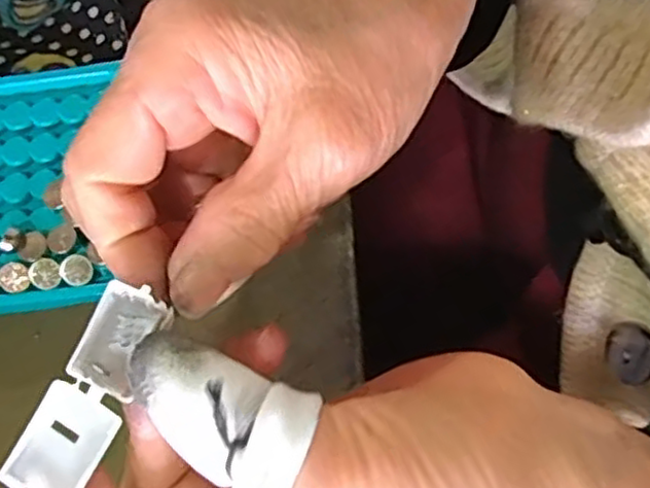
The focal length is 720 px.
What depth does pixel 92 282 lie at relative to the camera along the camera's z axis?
258 millimetres

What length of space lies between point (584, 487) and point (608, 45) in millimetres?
140

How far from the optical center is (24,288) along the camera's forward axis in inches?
10.16

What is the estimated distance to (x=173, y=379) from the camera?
15.7 cm

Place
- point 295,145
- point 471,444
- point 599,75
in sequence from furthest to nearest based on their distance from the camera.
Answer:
1. point 599,75
2. point 295,145
3. point 471,444

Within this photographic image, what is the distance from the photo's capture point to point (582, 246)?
281 mm

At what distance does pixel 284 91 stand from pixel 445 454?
91mm

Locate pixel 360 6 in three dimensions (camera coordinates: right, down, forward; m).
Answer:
(0.009, -0.059, 0.182)

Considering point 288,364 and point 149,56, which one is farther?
point 288,364

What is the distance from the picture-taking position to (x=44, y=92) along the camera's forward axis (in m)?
0.286

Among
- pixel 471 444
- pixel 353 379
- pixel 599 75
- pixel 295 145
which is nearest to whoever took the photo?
pixel 471 444

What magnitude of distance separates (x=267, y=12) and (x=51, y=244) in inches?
5.36

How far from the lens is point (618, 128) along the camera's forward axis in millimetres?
209

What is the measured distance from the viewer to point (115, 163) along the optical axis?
0.575 feet

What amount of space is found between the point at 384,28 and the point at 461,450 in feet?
0.333

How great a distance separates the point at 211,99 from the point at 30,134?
0.142m

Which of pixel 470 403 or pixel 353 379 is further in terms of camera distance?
pixel 353 379

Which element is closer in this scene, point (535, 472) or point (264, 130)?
point (535, 472)

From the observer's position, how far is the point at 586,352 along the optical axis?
283 mm

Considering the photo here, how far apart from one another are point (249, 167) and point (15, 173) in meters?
0.141

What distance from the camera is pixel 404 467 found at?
5.72 inches

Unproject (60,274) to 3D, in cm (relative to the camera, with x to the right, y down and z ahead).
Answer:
(-9.6, 1.1, 25.6)

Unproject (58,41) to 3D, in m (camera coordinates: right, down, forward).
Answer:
(-0.113, -0.086, 0.301)
